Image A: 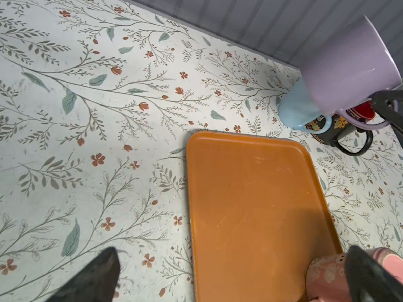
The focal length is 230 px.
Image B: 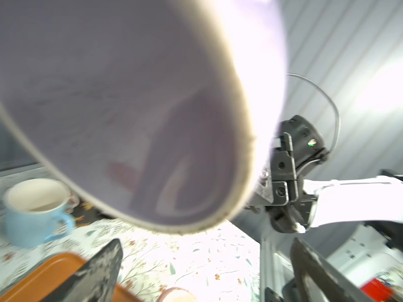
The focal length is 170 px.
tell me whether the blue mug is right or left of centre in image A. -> Right.
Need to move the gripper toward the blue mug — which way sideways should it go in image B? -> Left.
